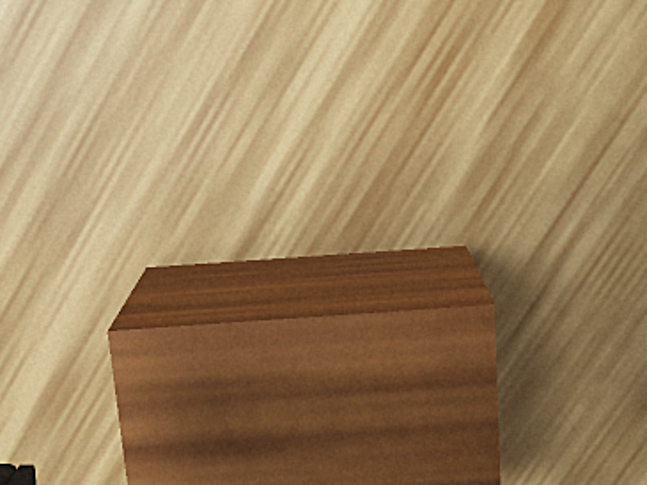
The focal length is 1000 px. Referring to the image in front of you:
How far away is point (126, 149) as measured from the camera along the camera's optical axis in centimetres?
18.5

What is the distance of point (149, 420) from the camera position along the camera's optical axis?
16.2 cm

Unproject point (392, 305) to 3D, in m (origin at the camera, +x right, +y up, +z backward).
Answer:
(0.011, -0.010, -0.160)

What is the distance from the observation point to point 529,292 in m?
0.192

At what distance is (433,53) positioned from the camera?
18.0 centimetres

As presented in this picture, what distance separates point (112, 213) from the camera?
0.618 ft

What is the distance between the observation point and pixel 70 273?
0.628ft

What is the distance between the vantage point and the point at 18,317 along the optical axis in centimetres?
19.4

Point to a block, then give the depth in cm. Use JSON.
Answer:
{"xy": [311, 423], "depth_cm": 16.2}

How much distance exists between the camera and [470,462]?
0.164 meters
